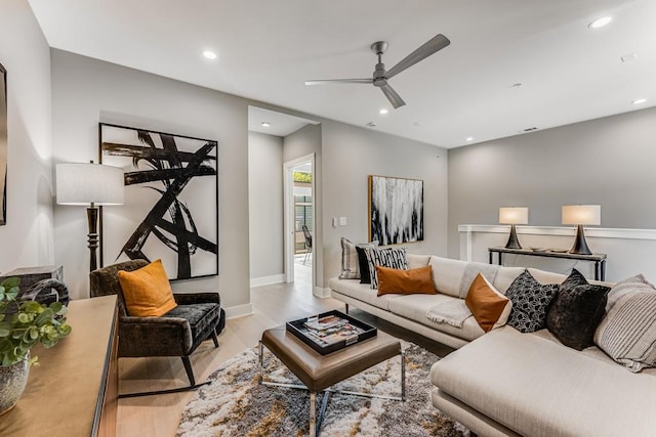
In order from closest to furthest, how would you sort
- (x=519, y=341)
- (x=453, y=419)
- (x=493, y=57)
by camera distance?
(x=453, y=419)
(x=519, y=341)
(x=493, y=57)

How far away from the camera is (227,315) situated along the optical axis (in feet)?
11.3

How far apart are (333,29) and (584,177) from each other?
15.7ft

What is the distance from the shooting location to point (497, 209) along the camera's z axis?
5660 mm

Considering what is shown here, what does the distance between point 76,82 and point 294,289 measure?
12.2ft

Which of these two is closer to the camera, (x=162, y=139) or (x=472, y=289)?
(x=472, y=289)

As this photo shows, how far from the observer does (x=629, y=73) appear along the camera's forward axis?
297 centimetres

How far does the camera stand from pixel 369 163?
4.91 meters

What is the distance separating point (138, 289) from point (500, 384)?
2453 mm

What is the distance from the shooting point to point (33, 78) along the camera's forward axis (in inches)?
81.9

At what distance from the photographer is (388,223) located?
5145 mm

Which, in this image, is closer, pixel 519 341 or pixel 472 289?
pixel 519 341

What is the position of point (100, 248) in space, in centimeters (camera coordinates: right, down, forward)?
(-214, 28, 269)

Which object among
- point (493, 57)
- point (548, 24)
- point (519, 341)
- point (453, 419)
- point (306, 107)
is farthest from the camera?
point (306, 107)

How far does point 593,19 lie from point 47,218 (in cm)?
460

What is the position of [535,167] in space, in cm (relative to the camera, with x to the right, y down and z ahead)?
(374, -92, 513)

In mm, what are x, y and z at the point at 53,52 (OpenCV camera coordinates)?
(-2417, -1464, 2508)

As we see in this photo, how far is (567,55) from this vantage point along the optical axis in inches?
104

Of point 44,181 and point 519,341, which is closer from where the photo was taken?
point 519,341

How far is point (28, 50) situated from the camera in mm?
1995

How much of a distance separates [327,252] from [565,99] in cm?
376

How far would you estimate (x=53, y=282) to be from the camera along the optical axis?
134 centimetres

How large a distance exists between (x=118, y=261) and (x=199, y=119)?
172 centimetres
